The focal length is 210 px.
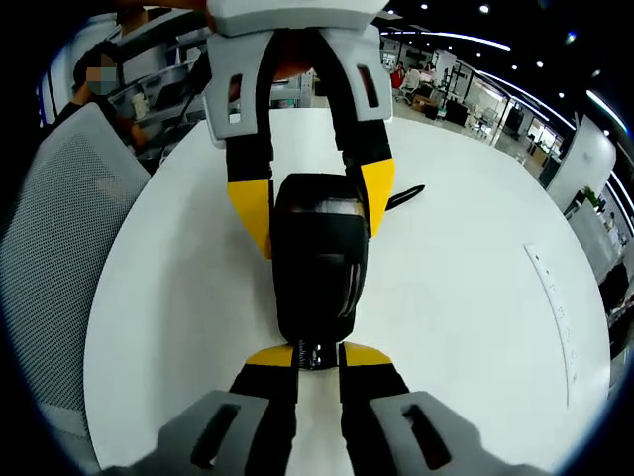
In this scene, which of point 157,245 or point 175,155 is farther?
point 175,155

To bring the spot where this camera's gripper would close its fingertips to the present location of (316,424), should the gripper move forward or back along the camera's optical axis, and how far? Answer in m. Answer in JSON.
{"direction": "back", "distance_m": 0.031}

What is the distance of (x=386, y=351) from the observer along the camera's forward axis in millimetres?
128

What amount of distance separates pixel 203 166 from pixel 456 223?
1.148 ft

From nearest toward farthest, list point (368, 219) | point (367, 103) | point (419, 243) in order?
point (367, 103) < point (368, 219) < point (419, 243)

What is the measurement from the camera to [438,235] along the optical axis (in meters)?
0.201

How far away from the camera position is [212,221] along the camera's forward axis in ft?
0.621

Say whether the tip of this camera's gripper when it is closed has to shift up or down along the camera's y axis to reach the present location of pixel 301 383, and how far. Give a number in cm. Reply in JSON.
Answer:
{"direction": "down", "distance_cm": 2.6}

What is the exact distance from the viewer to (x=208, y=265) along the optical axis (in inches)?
6.22

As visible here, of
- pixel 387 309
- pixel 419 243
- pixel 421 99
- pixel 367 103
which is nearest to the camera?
pixel 367 103

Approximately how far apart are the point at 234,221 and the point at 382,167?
14.6 cm

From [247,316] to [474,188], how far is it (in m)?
0.377

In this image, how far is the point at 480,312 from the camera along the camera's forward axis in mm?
147

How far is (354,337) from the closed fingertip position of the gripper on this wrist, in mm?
20

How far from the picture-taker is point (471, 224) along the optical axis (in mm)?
221

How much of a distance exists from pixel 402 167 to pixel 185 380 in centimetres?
35.4

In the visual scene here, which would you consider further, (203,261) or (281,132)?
(281,132)

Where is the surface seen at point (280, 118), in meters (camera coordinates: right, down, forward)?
(-0.089, -0.273, 0.386)

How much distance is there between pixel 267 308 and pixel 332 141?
287mm

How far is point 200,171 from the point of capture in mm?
245

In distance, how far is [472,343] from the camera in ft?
0.424

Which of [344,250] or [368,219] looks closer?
[344,250]

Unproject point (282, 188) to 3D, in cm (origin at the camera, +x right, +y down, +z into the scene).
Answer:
(-2.0, -2.9, 10.4)

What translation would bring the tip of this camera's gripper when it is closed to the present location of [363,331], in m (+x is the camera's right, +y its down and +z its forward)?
(0.025, -0.001, 0.011)

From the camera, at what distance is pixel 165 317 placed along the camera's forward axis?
124 millimetres

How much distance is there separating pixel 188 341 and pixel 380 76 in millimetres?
211

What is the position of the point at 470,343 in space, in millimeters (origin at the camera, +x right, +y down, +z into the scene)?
(125, 83, 129)
